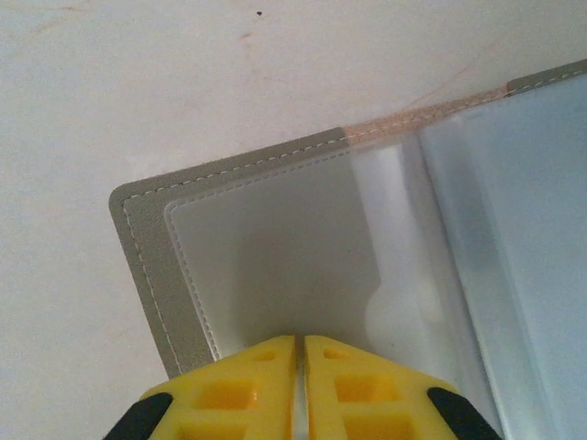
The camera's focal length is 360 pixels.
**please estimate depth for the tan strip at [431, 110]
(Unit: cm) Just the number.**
9.4

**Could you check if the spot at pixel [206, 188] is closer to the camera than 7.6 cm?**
No.

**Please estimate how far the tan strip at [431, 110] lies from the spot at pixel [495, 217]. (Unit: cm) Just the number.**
3.2

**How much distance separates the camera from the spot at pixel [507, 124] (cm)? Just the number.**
9.0

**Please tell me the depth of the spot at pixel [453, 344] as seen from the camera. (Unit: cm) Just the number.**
9.3

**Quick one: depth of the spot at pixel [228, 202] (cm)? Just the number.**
9.5

